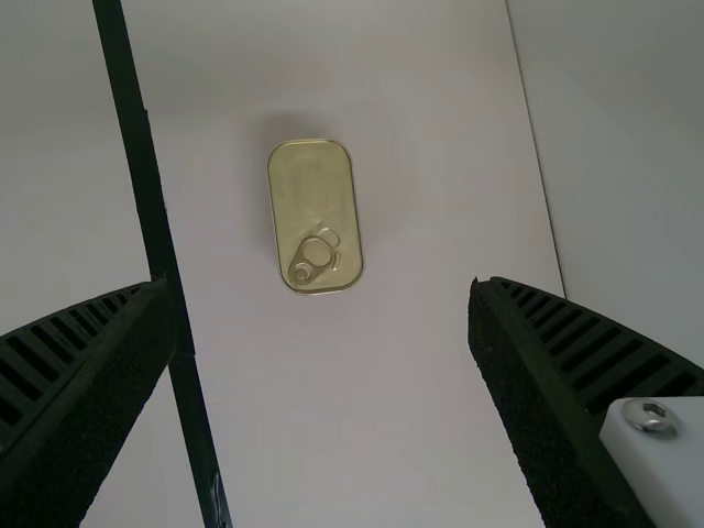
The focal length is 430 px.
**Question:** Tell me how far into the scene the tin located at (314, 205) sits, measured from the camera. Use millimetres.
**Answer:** Close to 279 mm.

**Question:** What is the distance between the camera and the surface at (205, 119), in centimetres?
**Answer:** The depth is 31.3 cm.

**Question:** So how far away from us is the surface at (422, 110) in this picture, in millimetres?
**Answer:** 346 mm or so.

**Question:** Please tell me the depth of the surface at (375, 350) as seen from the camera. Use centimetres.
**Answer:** About 33.1 cm from the camera.

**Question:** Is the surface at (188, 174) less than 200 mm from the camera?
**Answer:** no

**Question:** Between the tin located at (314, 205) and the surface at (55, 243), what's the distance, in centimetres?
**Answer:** ~17.9 cm

